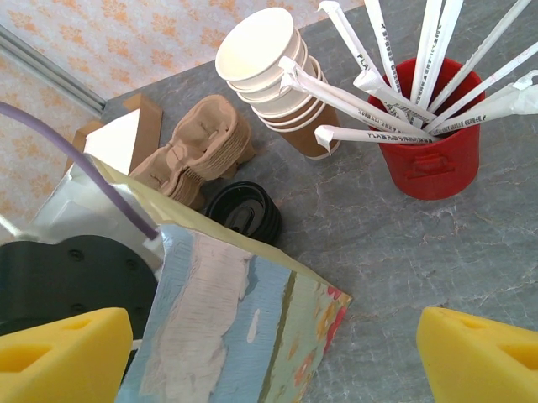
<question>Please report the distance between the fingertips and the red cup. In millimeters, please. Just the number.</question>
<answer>255</answer>
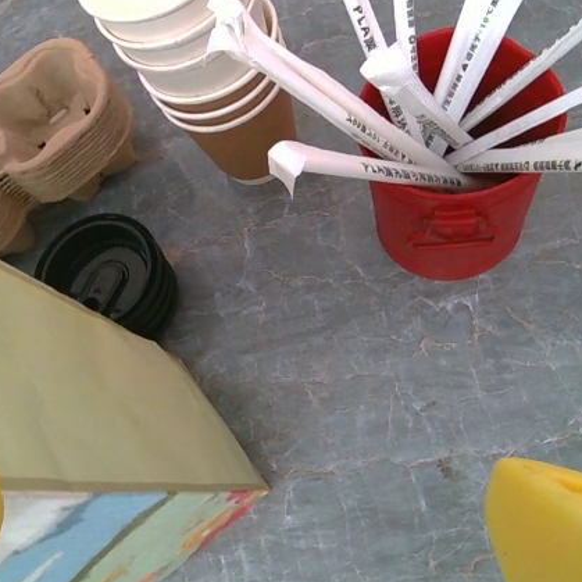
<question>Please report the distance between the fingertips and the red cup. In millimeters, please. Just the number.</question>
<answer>218</answer>
